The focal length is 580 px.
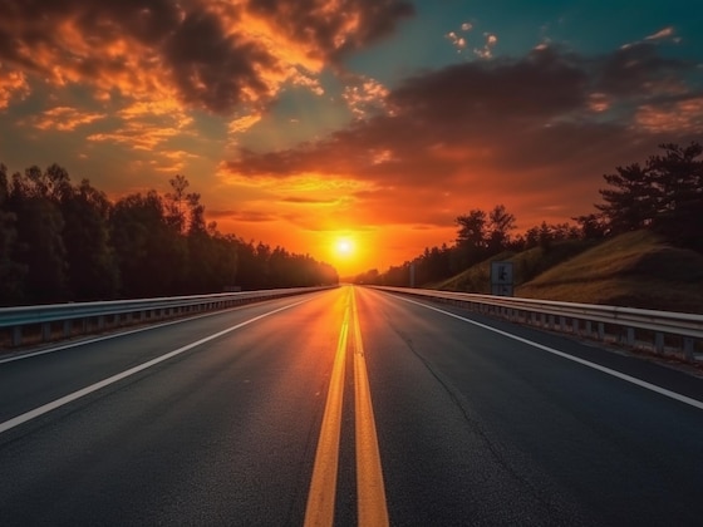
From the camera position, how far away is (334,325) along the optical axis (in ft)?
66.9

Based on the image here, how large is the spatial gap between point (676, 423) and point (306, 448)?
396cm

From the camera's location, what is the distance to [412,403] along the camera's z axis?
7166 mm

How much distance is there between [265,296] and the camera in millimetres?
53017

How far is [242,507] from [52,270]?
64.0m

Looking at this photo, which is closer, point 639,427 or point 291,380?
point 639,427

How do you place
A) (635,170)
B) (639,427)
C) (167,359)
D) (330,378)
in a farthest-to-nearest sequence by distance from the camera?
(635,170) → (167,359) → (330,378) → (639,427)

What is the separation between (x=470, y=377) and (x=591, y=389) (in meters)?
1.81

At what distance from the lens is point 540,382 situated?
8.74 meters

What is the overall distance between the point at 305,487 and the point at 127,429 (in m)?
2.54

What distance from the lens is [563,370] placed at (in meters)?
9.84

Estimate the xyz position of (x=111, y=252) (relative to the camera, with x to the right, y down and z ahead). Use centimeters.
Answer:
(-3222, -142, 7826)

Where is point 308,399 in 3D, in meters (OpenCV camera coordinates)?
(-0.55, 1.73, 7.39)

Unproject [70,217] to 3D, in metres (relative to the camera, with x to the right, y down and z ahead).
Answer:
(-35.59, -5.80, 74.08)

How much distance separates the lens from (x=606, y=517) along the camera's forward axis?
365 centimetres

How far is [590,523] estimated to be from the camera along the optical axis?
3.55 meters

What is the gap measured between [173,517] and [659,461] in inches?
152

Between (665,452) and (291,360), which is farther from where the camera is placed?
(291,360)

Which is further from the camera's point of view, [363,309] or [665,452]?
[363,309]

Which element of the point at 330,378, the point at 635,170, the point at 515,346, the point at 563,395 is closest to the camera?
the point at 563,395

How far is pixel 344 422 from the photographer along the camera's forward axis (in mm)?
6144

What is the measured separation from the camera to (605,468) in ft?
15.2

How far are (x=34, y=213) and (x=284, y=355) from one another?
5825cm
